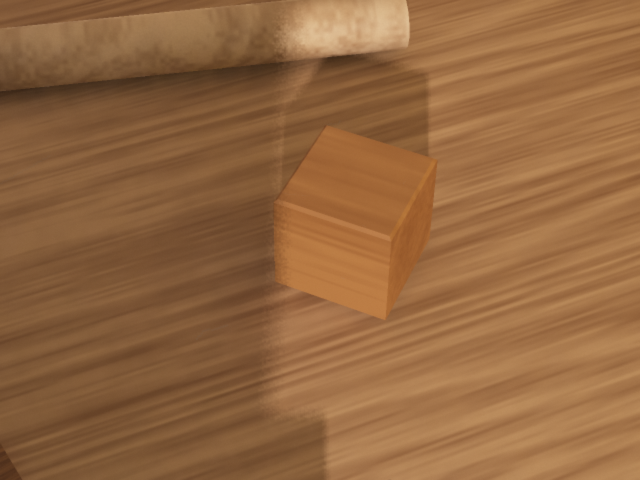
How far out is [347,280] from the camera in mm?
448

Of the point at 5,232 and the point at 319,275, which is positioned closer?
the point at 319,275

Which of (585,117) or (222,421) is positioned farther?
(585,117)

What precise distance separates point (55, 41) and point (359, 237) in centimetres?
16.8

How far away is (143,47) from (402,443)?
7.92 inches

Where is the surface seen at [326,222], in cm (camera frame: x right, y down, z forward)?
(0.2, -0.6, 43.1)

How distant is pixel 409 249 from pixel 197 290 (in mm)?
77

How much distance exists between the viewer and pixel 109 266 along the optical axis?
0.471 metres

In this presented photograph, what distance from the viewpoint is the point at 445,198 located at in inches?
19.53

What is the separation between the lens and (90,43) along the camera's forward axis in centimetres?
52.1

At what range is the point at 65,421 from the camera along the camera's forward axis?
425 mm

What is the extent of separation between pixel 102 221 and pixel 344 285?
0.325ft

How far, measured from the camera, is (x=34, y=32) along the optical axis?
521 millimetres

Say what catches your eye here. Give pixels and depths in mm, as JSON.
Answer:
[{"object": "block", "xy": [353, 221], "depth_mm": 429}]

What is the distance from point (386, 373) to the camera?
1.442 ft

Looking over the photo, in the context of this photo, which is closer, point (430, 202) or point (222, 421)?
point (222, 421)

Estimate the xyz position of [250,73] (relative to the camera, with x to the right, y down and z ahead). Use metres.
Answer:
(-0.029, -0.069, 0.545)

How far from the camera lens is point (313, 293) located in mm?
461
